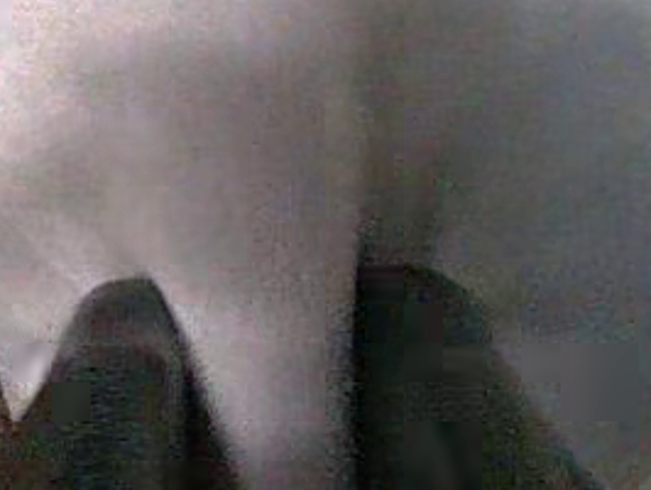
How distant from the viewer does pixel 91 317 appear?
0.079 meters

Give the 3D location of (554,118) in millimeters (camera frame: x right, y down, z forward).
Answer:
(21, -12, 96)

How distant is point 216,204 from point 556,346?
4.4 cm

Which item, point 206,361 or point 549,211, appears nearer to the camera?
point 206,361

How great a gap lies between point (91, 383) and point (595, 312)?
5.8 centimetres

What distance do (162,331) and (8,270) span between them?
1.05 inches

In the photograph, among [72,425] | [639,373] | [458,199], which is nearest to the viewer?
[72,425]

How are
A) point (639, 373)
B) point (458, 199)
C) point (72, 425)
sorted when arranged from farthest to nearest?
point (639, 373)
point (458, 199)
point (72, 425)

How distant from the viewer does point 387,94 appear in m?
0.085

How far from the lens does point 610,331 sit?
0.363ft

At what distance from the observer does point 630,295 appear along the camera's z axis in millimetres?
110

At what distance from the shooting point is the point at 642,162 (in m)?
0.104

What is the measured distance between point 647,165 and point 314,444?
0.048m

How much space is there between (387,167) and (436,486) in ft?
0.096

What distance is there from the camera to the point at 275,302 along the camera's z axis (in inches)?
3.13

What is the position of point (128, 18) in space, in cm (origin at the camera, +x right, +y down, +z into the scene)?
(-1.6, -1.9, 8.1)

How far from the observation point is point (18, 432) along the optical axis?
7.0 cm

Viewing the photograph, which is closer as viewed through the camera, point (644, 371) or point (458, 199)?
point (458, 199)

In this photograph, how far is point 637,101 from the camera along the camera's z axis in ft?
0.332

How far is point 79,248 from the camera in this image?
0.088 metres

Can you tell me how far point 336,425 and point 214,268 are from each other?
0.051 feet

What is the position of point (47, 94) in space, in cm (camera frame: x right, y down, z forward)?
(-2.4, -1.3, 8.5)

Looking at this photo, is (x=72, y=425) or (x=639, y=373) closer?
(x=72, y=425)
